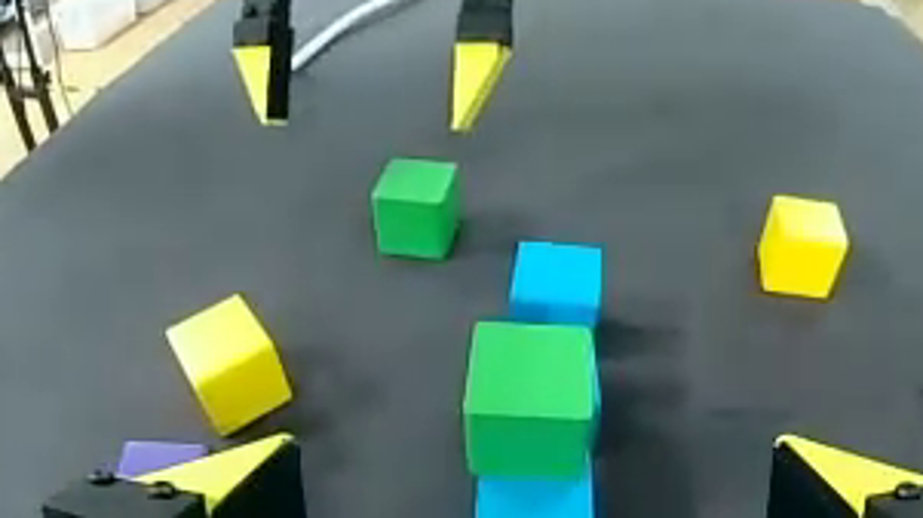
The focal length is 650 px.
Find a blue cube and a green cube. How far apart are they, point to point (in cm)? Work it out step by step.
Blue cube: at (556, 274), depth ≈ 22.5 cm
Green cube: at (528, 378), depth ≈ 15.2 cm
Offset in the image plane ≈ 2.0 cm
Depth offset = 22.5 - 15.2 = 7.3 cm
Total distance = √(offset in the image plane² + depth offset²) = √(2.0² + 7.3²) = 7.6 cm
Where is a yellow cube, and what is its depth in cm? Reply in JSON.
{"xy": [222, 347], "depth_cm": 18.4}
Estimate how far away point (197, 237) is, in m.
0.269
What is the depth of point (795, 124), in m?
0.389
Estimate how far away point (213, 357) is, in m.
0.181
